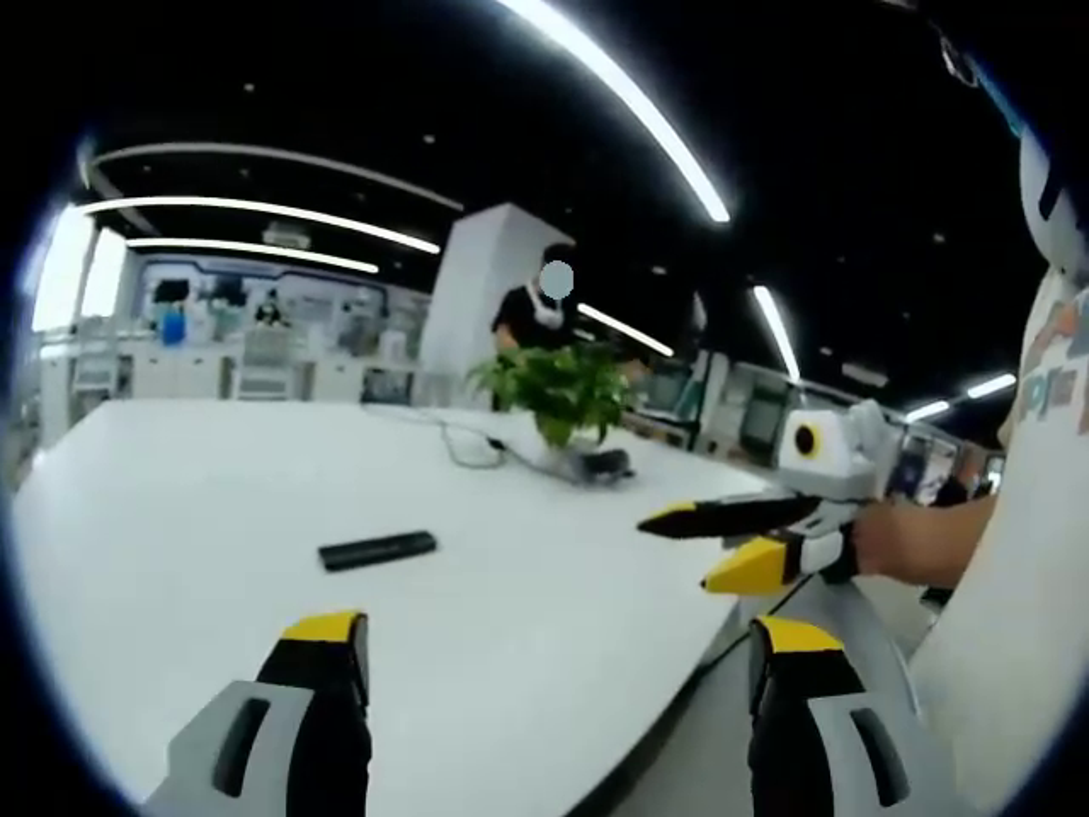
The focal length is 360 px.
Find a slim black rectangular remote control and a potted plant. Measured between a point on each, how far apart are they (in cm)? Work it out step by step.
Slim black rectangular remote control: at (368, 552), depth ≈ 35.3 cm
Potted plant: at (572, 387), depth ≈ 77.9 cm
Difference across the image ≈ 34.2 cm
Depth difference = 77.9 − 35.3 = 42.6 cm
Straight-line distance = √(difference across the image² + depth difference²) = √(34.2² + 42.6²) = 54.6 cm
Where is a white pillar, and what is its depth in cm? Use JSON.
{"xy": [497, 245], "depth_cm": 301.4}
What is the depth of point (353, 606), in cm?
27.4
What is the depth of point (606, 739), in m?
0.20
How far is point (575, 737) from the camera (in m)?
0.20
